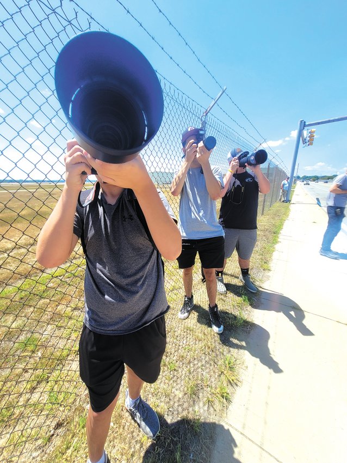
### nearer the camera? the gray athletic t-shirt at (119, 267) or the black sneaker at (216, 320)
the gray athletic t-shirt

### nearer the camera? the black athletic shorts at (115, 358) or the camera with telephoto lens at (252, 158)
the black athletic shorts

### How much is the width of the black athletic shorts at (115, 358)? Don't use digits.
forty-four centimetres

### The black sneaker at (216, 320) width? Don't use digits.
nine centimetres

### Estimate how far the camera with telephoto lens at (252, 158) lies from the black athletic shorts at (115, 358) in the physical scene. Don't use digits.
one hundred ninety centimetres

